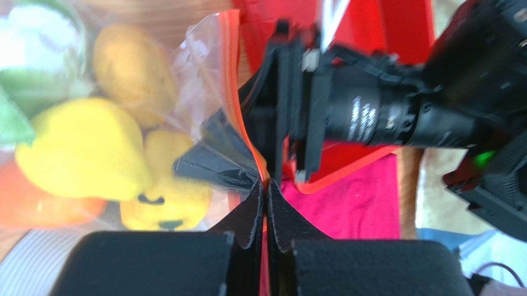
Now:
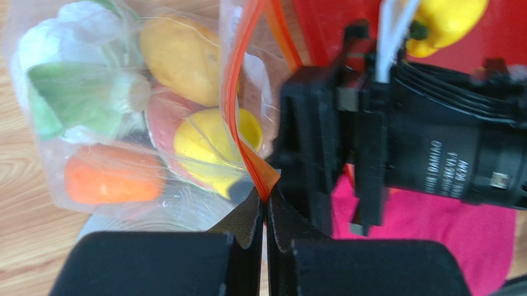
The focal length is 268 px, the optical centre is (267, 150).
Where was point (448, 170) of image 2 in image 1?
moved
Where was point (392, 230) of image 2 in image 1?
[325, 225]
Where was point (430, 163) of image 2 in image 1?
moved
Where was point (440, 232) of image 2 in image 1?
[356, 224]
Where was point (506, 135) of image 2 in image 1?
moved
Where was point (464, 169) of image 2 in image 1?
moved
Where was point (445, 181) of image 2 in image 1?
moved
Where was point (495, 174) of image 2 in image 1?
moved
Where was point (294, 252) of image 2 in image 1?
on the gripper
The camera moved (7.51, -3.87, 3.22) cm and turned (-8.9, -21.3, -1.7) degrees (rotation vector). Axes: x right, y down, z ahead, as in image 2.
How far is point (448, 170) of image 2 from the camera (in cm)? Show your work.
Match in image 1: it moved, so can't triangulate
Estimated depth: about 11.3 cm
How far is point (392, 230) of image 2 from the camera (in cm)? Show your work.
Match in image 1: (325, 225)
Lens distortion: small
With the camera's turn undone = (325, 225) rotated by (8.9, 21.3, 1.7) degrees = (438, 193)
Disparity in x = 438 - 392 = 46 px
Pixels from centre = 438 - 267 = 171 px
Depth = (focal length * move right - pixels from centre * move ahead) / disparity = (268 * 7.51 - 171 * 3.22) / 46 = (2012.68 - 550.62) / 46 = 1462.06 / 46 = 31.8 cm
